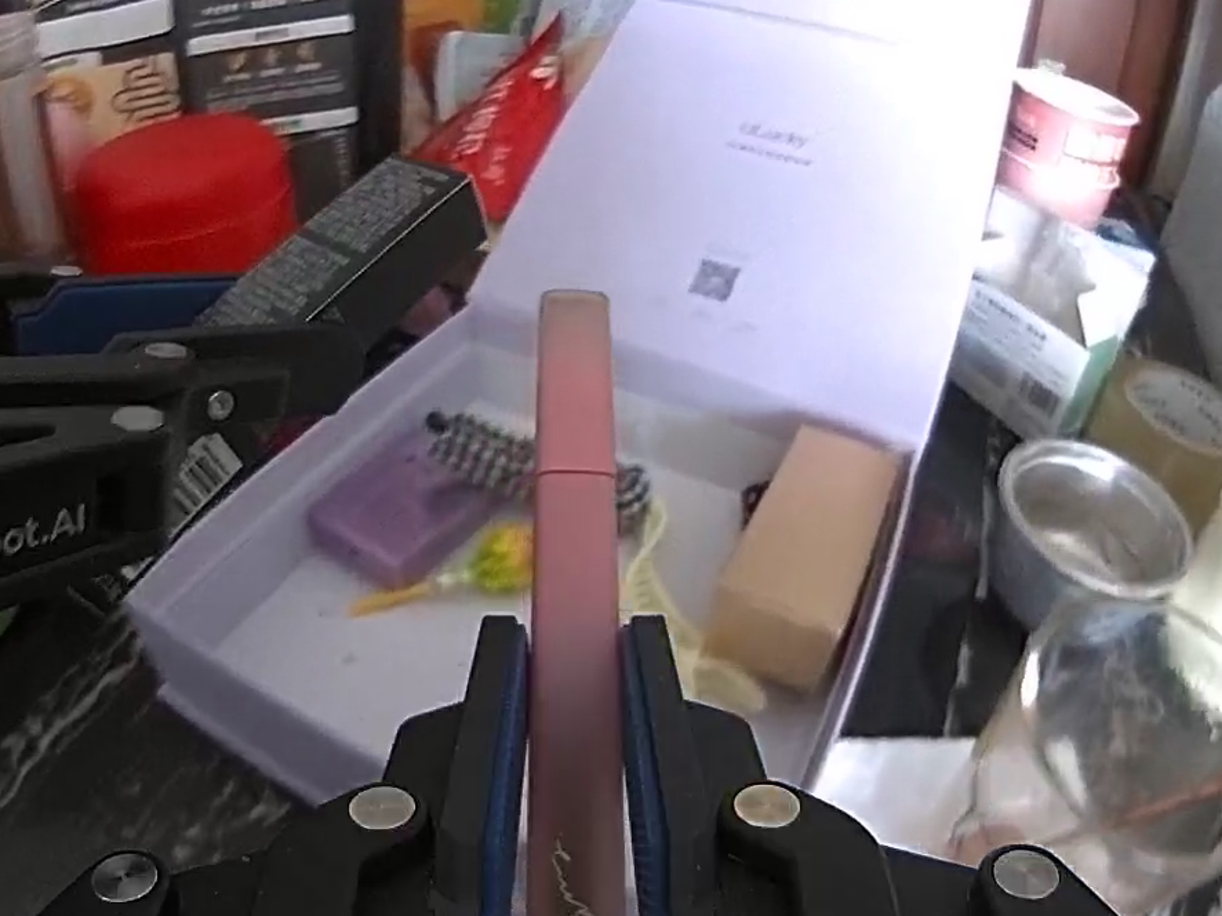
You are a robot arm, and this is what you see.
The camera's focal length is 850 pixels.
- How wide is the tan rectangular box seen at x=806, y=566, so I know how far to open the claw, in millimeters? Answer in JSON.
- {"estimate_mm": 47}
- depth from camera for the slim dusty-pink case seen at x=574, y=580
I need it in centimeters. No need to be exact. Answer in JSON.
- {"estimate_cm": 13}
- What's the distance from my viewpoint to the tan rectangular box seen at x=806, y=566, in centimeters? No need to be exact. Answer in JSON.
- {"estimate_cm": 28}
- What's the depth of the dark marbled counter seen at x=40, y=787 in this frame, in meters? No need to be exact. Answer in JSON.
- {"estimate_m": 0.25}
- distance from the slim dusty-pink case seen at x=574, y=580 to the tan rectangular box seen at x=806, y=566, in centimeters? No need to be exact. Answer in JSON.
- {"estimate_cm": 17}
